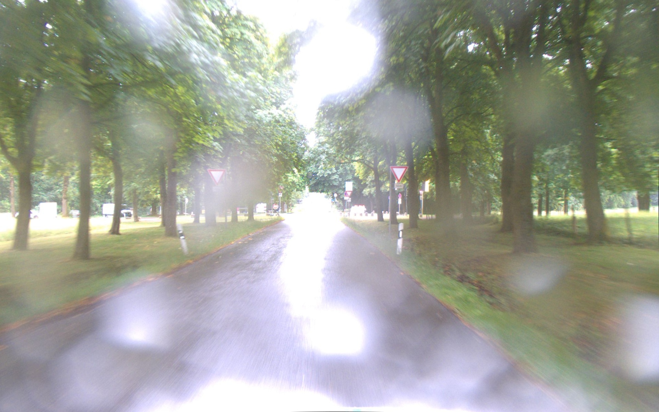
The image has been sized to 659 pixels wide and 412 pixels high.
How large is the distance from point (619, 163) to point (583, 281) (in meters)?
14.9

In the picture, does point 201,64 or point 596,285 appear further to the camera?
point 201,64

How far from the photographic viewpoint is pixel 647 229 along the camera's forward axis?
902 inches

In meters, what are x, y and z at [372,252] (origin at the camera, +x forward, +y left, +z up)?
(17.52, -1.18, -1.51)

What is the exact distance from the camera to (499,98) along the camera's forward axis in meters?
23.5

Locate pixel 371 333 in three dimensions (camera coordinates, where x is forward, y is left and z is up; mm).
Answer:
(6588, -435, -1485)

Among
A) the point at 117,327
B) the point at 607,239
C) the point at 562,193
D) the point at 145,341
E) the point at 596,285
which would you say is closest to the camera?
the point at 145,341

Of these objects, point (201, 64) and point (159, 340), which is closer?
point (159, 340)

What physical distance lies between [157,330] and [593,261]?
41.1ft

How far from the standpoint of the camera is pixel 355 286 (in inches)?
411

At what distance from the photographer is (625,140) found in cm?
2286

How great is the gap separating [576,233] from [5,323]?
22.1 meters

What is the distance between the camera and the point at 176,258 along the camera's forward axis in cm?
1480

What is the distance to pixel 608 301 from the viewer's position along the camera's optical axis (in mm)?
9496

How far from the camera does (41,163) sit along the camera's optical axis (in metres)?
26.2

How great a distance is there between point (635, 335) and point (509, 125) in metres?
17.7

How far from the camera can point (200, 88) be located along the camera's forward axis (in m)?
18.3

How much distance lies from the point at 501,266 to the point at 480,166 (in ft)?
81.5

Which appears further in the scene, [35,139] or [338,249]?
[35,139]

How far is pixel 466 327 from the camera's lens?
7204 mm

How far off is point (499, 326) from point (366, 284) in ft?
13.4

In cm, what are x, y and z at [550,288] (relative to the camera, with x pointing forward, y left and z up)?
(1109, -431, -163)

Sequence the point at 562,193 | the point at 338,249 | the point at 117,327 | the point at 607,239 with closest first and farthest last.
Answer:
the point at 117,327, the point at 338,249, the point at 607,239, the point at 562,193
